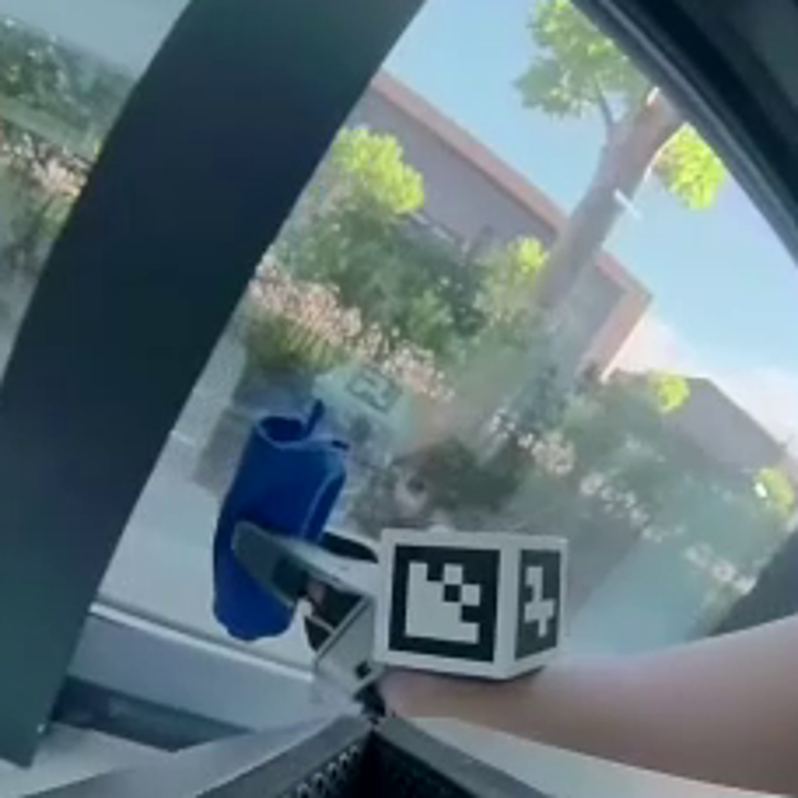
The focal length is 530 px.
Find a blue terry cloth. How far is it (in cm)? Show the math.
Location: (288, 481)
Opposite edges: (226, 499), (318, 535)
Apparent span = sqrt((318 - 226)**2 + (535 - 499)**2) = 99 px
Physical span ~ 6.2 cm
Depth = focal length * physical span / apparent span = 530 * 6.2 / 99 = 33.2 cm
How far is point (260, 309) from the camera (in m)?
0.348
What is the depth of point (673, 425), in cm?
48.0
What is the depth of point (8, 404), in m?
0.208
